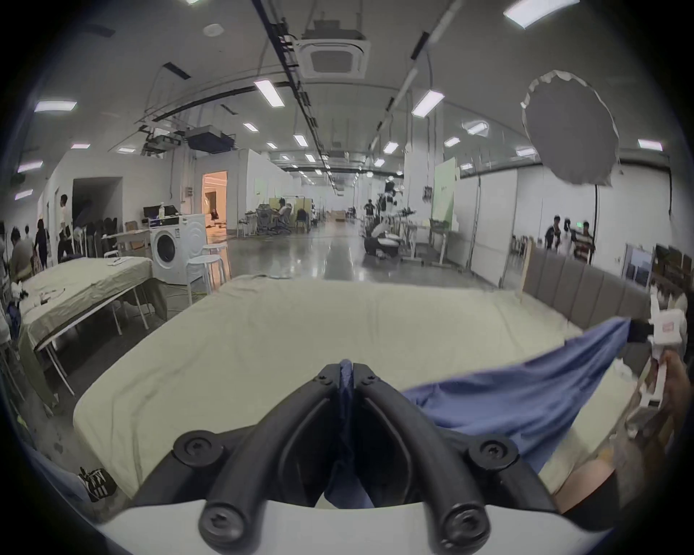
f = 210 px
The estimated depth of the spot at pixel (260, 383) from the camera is 42 cm.
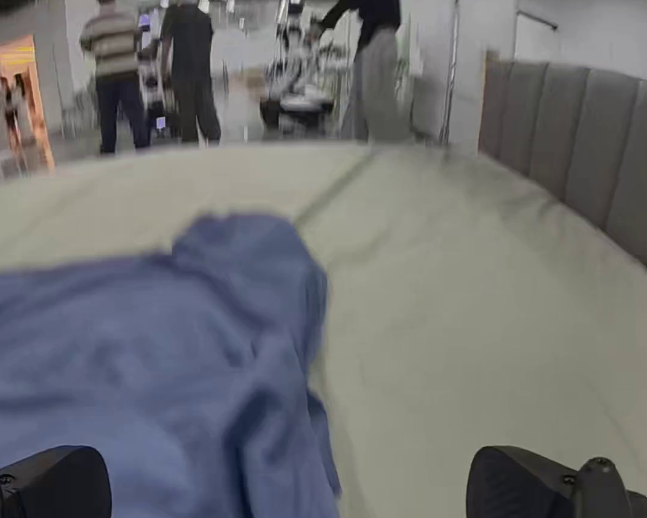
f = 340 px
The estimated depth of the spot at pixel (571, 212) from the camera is 69 cm.
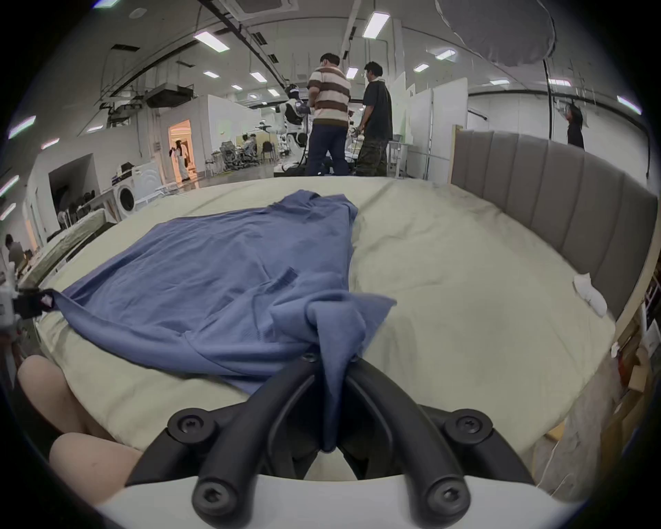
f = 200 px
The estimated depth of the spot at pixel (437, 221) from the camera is 46 cm.
